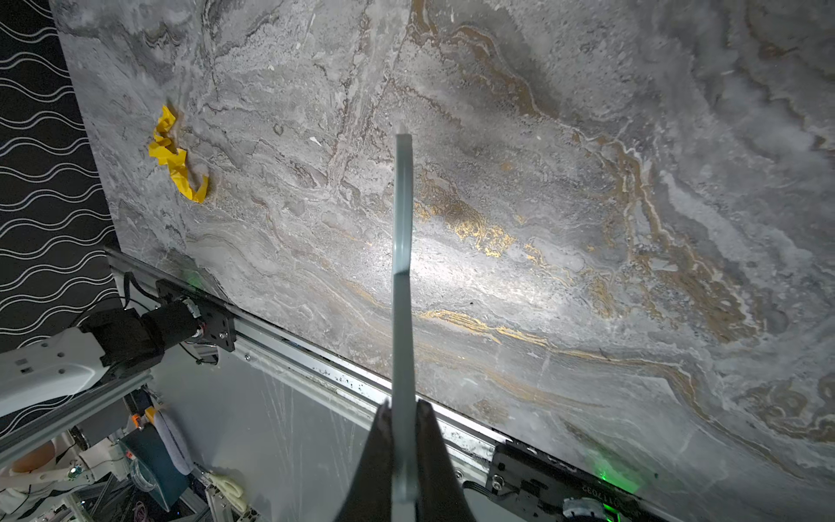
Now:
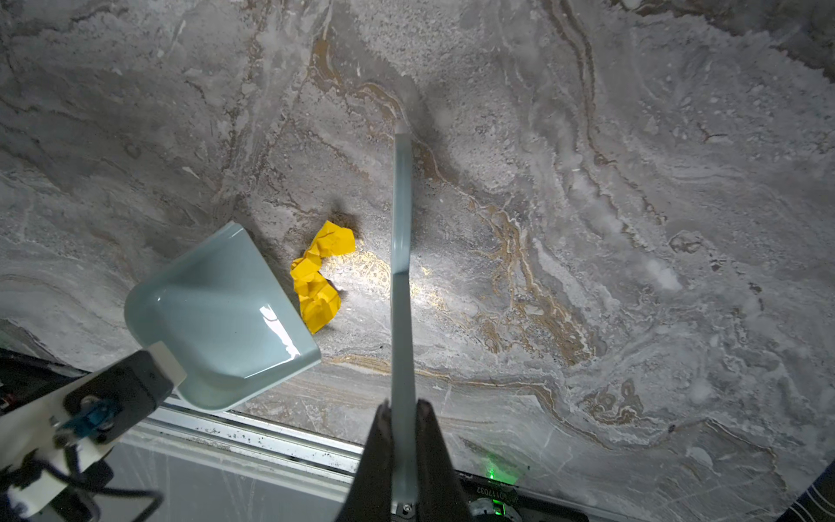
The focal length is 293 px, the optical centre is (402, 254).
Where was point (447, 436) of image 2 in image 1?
[544, 414]
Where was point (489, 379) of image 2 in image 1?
[598, 350]
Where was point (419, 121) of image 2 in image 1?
[514, 53]
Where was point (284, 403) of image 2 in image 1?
[380, 354]
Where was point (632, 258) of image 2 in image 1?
[833, 188]
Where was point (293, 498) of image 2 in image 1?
hidden
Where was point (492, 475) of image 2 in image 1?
[603, 475]
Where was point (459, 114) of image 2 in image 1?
[559, 36]
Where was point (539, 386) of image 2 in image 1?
[672, 367]
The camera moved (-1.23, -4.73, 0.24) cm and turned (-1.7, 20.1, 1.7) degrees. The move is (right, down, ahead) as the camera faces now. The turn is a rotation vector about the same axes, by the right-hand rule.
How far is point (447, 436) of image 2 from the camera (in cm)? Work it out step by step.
Match in image 1: (544, 414)
Lens distortion: small, but non-square pixels can throw off triangulation
Depth by eye ≈ 29.8 cm
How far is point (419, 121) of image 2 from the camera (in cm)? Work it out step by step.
Match in image 1: (514, 53)
Lens distortion: small, but non-square pixels can throw off triangulation
Depth by eye ≈ 20.7 cm
